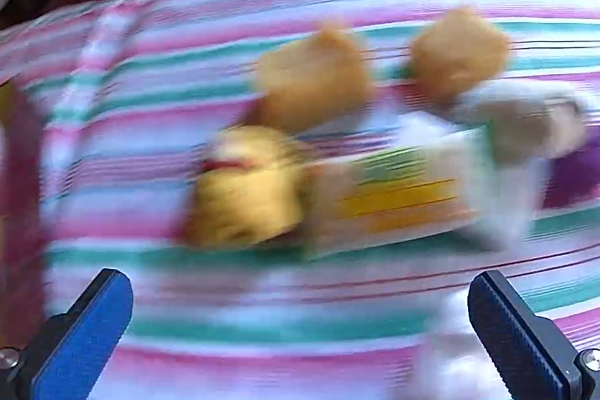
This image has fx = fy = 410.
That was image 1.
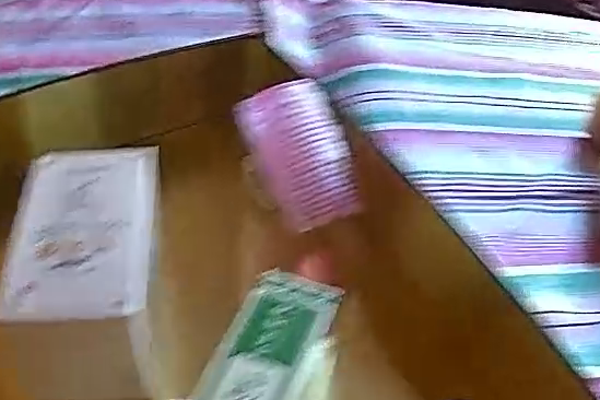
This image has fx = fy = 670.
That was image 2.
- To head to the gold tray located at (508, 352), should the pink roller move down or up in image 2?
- Down
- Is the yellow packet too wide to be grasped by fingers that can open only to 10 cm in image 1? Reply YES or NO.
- NO
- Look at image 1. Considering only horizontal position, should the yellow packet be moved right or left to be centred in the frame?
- Left
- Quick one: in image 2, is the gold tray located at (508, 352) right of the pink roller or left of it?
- Right
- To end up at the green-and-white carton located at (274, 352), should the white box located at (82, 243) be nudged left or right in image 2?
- Right
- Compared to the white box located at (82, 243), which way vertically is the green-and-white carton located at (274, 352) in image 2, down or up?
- Down
